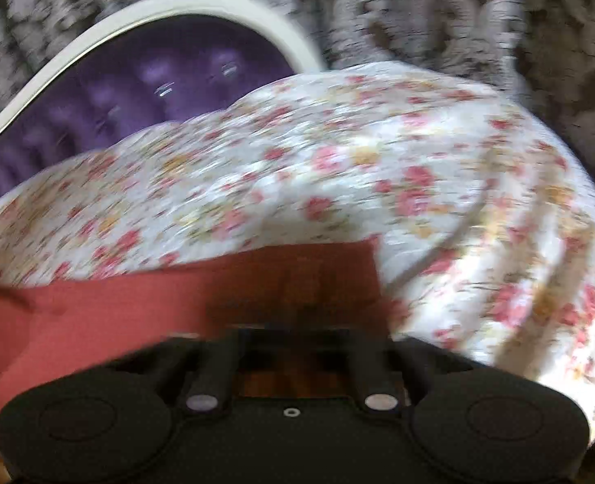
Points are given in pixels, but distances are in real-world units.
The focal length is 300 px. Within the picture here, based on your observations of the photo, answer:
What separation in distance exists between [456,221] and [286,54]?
0.359m

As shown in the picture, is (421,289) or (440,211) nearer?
(421,289)

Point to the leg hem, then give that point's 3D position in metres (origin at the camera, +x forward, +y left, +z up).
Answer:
(331, 270), at (0.166, -0.019, -0.016)

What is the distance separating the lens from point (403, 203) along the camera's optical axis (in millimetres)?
212

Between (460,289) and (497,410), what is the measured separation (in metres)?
0.118

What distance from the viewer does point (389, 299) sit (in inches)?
6.10

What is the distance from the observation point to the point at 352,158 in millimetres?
250

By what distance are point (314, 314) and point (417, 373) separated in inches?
3.30

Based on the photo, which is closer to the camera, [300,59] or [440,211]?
[440,211]

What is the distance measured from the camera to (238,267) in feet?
0.645

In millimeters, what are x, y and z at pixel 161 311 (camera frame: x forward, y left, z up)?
(183, 89, -46)

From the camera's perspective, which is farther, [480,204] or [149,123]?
[149,123]

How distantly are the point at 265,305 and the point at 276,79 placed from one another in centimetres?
37.0

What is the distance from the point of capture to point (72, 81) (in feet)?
1.138

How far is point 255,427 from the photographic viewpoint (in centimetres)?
5.0

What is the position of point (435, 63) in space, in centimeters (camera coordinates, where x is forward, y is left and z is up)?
(41.7, -23.7, 30.4)

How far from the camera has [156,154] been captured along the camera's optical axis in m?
0.348

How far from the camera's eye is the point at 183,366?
2.83 inches
